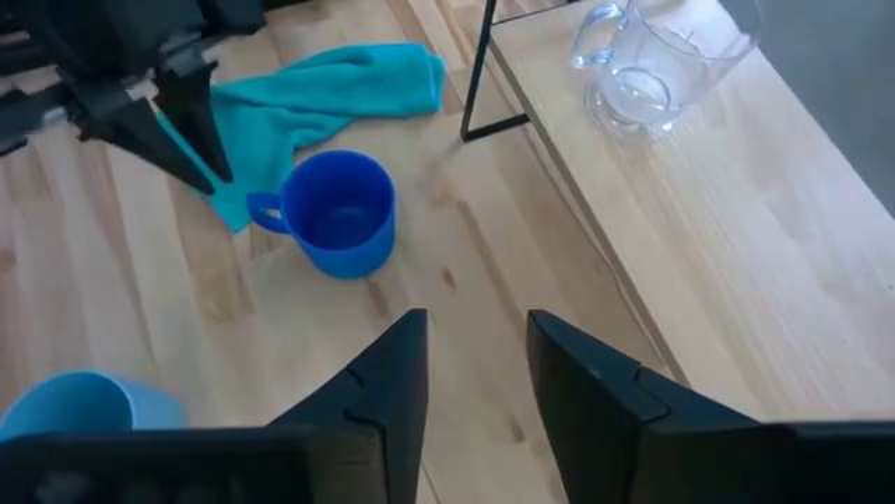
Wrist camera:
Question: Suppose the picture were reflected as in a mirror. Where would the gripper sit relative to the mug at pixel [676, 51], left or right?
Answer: right

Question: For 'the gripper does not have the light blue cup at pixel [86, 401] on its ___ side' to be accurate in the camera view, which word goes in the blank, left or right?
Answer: right

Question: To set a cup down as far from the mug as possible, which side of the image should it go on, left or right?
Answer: left

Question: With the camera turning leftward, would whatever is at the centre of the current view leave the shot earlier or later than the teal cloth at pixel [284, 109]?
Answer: earlier

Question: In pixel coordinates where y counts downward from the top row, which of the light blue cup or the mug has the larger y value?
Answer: the light blue cup

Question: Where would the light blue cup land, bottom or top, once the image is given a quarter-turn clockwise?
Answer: top

